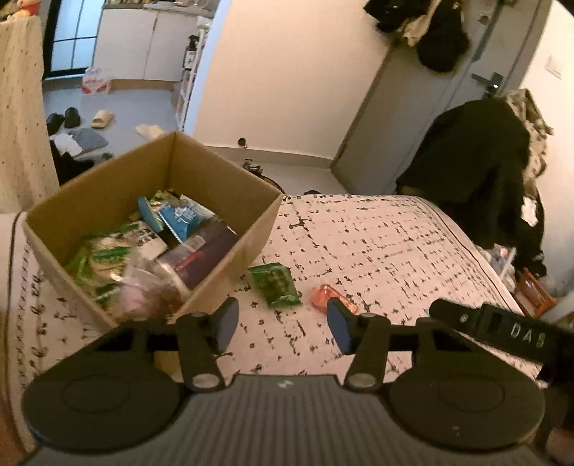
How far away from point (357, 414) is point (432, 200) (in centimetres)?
70.5

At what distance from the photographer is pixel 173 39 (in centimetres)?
156.3

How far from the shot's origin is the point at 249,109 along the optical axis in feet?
3.887

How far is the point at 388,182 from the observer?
4.334 feet

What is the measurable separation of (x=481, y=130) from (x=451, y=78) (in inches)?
27.38

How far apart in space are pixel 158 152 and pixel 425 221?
1.681ft

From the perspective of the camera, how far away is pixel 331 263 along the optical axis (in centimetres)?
34.8

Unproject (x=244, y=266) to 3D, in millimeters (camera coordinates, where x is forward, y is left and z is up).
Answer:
(253, 39, -27)

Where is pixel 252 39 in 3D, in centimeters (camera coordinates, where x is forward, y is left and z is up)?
(91.6, 14.5, 86.3)

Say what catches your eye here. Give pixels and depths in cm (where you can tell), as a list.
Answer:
- green packet (275, 284): 26.2 cm
- open cardboard box (229, 261): 18.5 cm
- patterned bed (376, 250): 40.3 cm
- orange packet (324, 296)

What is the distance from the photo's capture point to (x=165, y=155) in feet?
0.907

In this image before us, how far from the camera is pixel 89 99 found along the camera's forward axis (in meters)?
1.374

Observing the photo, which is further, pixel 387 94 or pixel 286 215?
pixel 387 94

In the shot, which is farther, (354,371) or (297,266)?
(297,266)

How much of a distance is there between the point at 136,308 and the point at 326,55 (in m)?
1.382

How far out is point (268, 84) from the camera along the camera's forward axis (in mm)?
1118

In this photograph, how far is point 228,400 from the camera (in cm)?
5.2

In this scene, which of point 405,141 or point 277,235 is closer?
point 277,235
